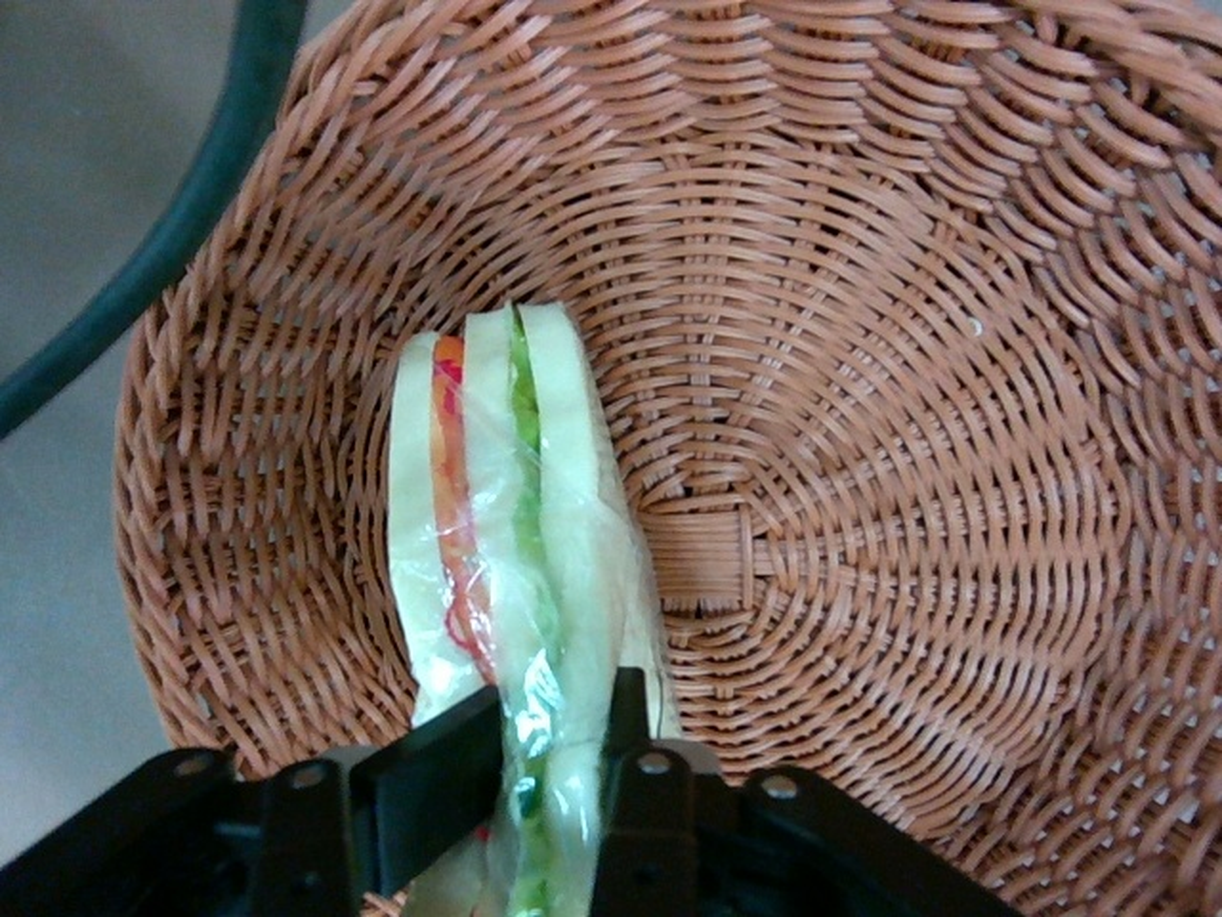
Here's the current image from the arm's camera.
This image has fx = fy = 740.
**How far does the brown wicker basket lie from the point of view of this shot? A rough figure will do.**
Approximately 185 mm

